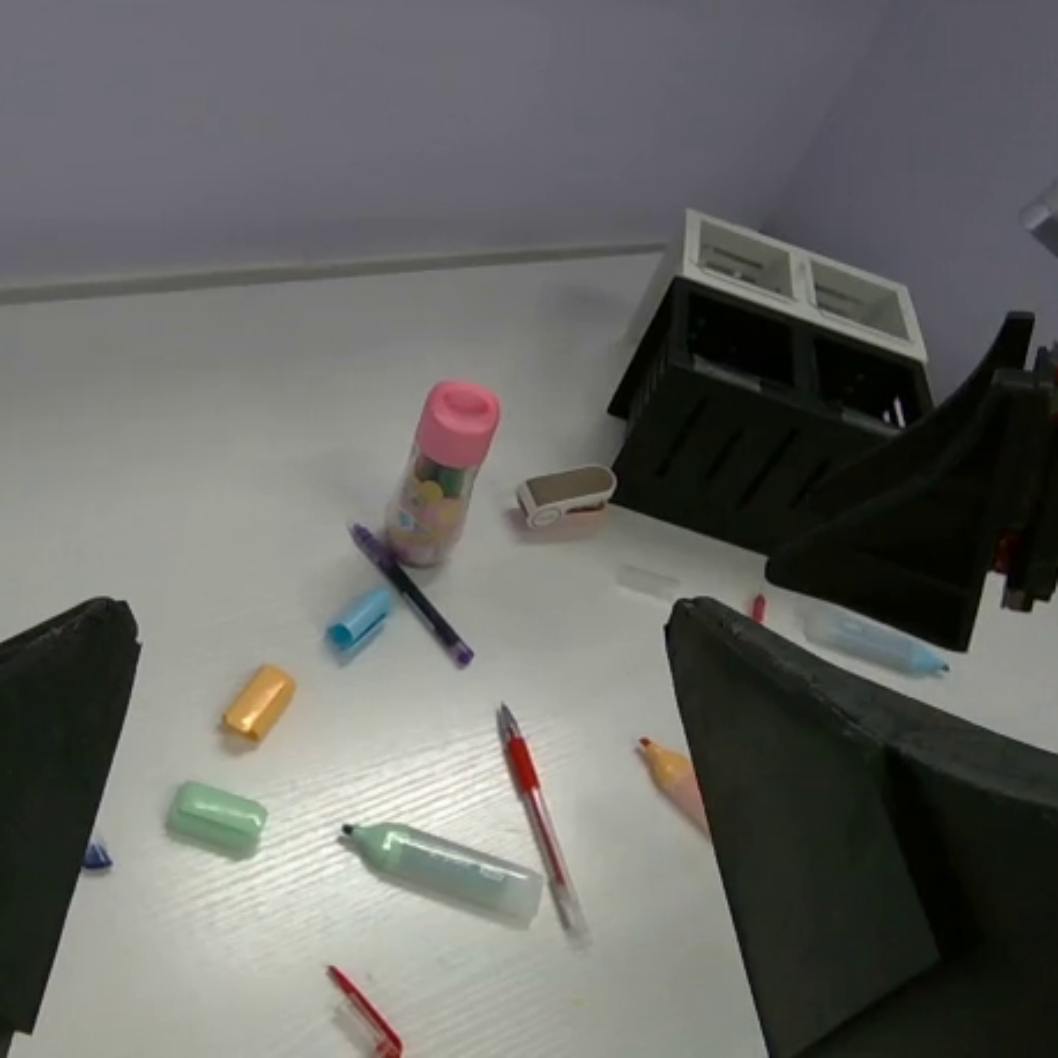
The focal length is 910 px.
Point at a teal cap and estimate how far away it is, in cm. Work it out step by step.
Position in the image: (213, 816)
Edges: (174, 803), (259, 834)
Size in pixels = sqrt((259 - 174)^2 + (834 - 803)^2) = 90 px
Actual size ≈ 4.2 cm
Depth = focal length * actual size / size in pixels = 910 * 4.2 / 90 = 42.5 cm
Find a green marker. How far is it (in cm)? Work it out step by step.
Position in the image: (419, 860)
Edges: (345, 834), (539, 902)
Size in pixels = sqrt((539 - 345)^2 + (902 - 834)^2) = 206 px
Actual size ≈ 10.1 cm
Depth = focal length * actual size / size in pixels = 910 * 10.1 / 206 = 44.6 cm
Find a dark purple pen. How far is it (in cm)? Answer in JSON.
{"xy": [363, 537], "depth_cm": 56.6}
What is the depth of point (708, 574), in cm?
62.6
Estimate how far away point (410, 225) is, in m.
0.802
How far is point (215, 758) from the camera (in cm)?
45.2
